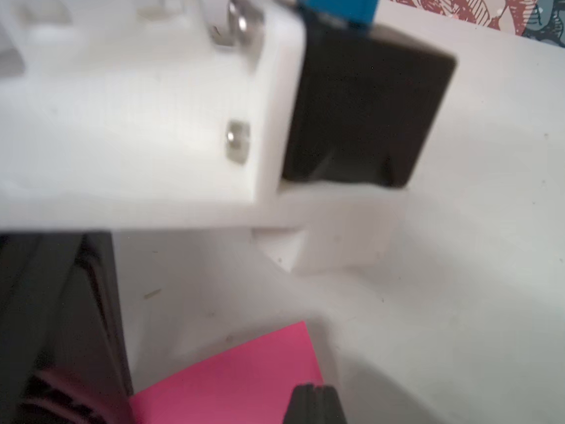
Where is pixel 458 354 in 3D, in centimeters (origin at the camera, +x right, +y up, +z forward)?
(7.5, -5.6, 13.4)

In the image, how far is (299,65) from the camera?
0.165 ft

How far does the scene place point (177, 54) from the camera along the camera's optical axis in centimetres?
6.0

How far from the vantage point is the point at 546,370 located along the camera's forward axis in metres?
0.127

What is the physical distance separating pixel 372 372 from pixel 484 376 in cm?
4.5

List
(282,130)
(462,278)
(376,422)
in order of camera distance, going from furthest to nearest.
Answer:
(462,278)
(376,422)
(282,130)

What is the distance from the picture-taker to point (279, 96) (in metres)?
0.052

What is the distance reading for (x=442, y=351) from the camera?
5.31 inches

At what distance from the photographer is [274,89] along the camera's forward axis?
0.051 m

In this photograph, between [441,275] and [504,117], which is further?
[504,117]

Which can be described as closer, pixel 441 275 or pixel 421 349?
pixel 421 349

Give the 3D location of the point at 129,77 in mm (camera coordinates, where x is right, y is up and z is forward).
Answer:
(-26, 22, 60)

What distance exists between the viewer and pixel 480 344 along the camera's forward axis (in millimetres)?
136

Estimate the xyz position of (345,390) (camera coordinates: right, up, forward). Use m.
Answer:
(0.025, -0.065, 0.128)

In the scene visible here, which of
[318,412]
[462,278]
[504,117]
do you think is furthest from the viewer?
[504,117]

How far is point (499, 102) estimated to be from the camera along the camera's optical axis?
10.17 inches

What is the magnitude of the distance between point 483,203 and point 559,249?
4.3cm

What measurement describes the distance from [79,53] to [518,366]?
17.1cm

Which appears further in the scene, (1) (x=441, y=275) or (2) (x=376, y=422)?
(1) (x=441, y=275)

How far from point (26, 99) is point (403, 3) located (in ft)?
1.666

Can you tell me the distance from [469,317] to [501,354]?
0.018 m

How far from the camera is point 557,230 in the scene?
17.1 centimetres

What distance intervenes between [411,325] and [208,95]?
0.414ft
